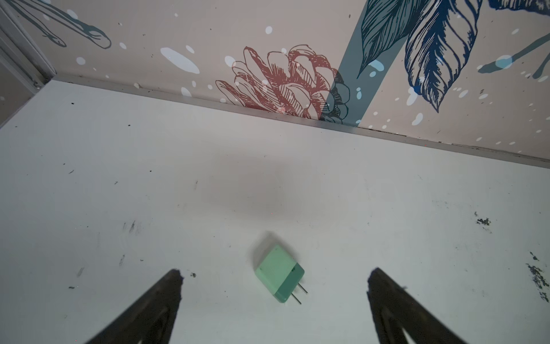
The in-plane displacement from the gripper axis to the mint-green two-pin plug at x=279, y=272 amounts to 0.3 inches right and 4.4 inches down.
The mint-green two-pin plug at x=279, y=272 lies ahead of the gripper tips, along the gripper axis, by 3.4 inches.
